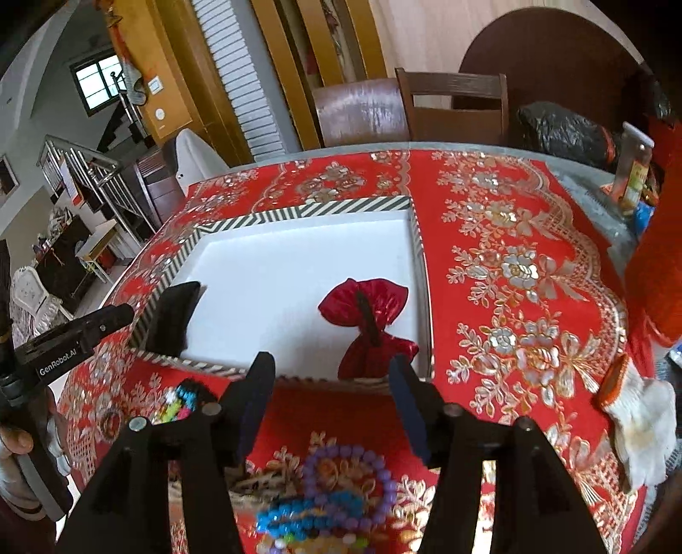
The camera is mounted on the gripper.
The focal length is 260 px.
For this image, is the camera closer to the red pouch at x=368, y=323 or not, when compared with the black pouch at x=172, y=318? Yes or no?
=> yes
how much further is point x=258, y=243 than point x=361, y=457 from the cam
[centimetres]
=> 19.5 centimetres
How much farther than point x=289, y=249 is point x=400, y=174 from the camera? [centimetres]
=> 7.4 centimetres
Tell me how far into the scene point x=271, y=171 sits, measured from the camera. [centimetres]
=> 53.5 centimetres
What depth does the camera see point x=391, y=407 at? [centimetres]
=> 18.3 centimetres
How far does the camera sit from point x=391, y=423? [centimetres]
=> 17.5 centimetres
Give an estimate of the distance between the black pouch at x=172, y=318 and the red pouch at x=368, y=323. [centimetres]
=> 22.2 centimetres
